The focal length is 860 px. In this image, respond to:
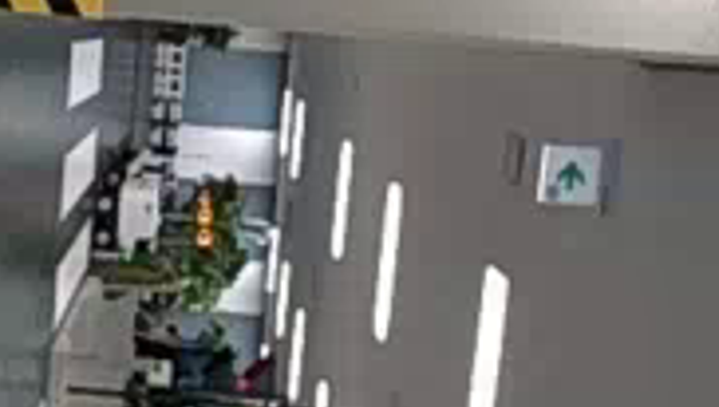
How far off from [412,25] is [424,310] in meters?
3.897

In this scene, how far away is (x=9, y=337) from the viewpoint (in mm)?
5286

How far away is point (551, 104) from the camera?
4172 millimetres

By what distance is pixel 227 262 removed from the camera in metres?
9.959

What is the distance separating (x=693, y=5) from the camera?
2.453 meters

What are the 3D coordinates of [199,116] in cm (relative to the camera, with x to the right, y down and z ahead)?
(-241.0, -129.8, 1264.7)

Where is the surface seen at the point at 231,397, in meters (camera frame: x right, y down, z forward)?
(-1.038, 1.528, 6.911)

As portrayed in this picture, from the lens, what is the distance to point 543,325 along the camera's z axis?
13.569 ft

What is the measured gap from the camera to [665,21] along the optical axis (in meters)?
2.448

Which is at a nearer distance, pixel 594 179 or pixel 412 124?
pixel 594 179

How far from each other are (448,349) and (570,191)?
2172mm

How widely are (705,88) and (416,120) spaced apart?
12.266 ft

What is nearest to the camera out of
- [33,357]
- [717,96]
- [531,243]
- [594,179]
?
[717,96]

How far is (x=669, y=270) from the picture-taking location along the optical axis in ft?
10.261

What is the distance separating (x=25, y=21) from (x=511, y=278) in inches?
123.55

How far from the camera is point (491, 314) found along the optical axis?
15.319 feet

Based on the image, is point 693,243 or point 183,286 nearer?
point 693,243

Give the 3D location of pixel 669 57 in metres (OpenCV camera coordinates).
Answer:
(0.834, -0.410, 2.503)

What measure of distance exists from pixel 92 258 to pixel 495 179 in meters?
5.396

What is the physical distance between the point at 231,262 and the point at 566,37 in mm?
7944

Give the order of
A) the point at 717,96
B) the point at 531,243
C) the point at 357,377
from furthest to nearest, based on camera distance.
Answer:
1. the point at 357,377
2. the point at 531,243
3. the point at 717,96

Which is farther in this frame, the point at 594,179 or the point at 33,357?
the point at 33,357

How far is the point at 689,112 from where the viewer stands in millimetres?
3051
